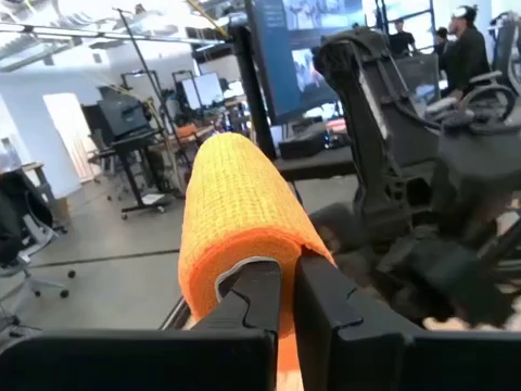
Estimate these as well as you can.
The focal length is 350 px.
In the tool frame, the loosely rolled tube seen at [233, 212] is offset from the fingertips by 0.016 m left, 0.017 m up and 0.004 m back.
